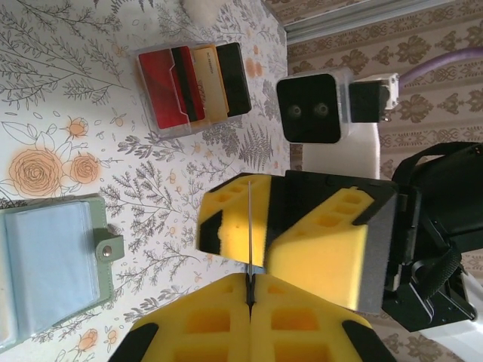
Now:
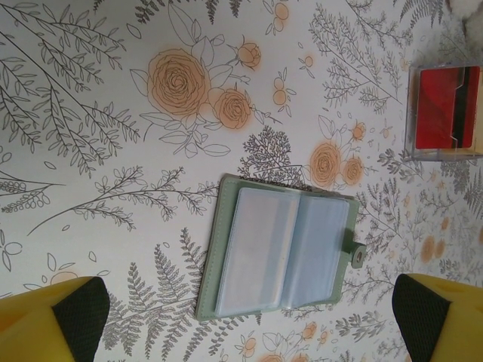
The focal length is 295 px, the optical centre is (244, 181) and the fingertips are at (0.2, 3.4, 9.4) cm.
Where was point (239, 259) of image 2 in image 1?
out of view
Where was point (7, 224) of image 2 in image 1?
out of view
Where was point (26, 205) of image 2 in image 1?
out of view
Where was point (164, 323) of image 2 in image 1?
out of view
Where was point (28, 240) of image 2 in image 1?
out of view
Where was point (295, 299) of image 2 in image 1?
[37, 322]
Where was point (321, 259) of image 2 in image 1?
[66, 269]
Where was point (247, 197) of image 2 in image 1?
out of view
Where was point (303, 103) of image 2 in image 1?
out of view
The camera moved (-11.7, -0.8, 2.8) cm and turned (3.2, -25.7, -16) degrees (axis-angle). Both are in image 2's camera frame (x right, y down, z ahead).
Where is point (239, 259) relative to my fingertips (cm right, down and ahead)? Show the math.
Same point in image 1: out of view, so can't triangulate
Depth by eye ≈ 21.8 cm
Right of the camera = (x − centre x) × depth / focal length = (239 − 244) × 21.8 / 295 = -0.4 cm
Down from the camera = (y − centre y) × depth / focal length = (259 − 181) × 21.8 / 295 = 5.8 cm
From the fingertips = (right, down, depth) − fingertips = (-0.4, 5.8, 21.8) − (0.2, 3.4, 9.4) = (-0.6, 2.4, 12.4) cm
Between the fingers? no
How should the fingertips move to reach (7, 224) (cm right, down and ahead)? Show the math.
Same point in image 1: out of view, so can't triangulate
Depth by eye ≈ 14.0 cm
Right of the camera ≈ -11.4 cm
Down from the camera ≈ 2.1 cm
From the fingertips = (right, down, depth) − fingertips = (-11.4, 2.1, 14.0) − (0.2, 3.4, 9.4) = (-11.6, -1.3, 4.6) cm
Between the fingers? no
